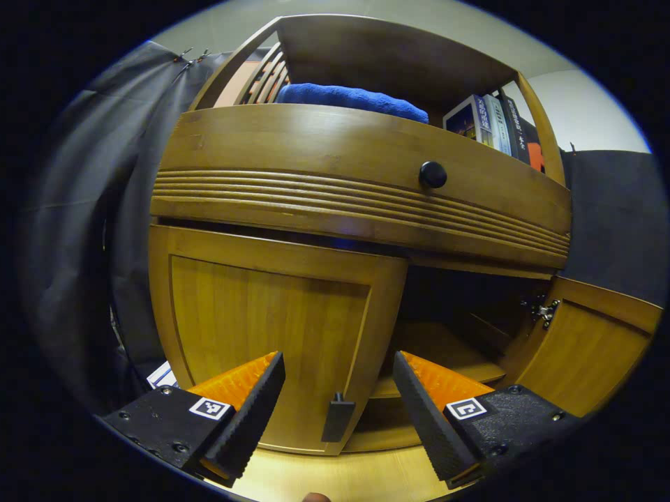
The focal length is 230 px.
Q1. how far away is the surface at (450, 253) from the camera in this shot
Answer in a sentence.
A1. The camera sees the surface at (450, 253) at a depth of 7.8 in.

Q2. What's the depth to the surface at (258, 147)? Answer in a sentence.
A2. By my estimate, the surface at (258, 147) is 7.1 in from the camera.

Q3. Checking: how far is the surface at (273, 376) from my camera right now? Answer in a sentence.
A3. By my estimate, the surface at (273, 376) is 4.4 in from the camera.

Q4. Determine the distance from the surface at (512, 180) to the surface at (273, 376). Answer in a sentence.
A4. The surface at (273, 376) lies at a distance from the surface at (512, 180) of about 12.2 in.

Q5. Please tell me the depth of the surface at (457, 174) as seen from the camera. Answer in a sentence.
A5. Measured from the camera, the surface at (457, 174) is 7.3 in away.

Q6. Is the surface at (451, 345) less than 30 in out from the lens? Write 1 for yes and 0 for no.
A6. 1

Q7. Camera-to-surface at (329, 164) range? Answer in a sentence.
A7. The surface at (329, 164) has a depth from the camera of 7.2 in.

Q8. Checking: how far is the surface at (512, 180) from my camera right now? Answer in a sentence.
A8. The surface at (512, 180) has a depth from the camera of 7.3 in.

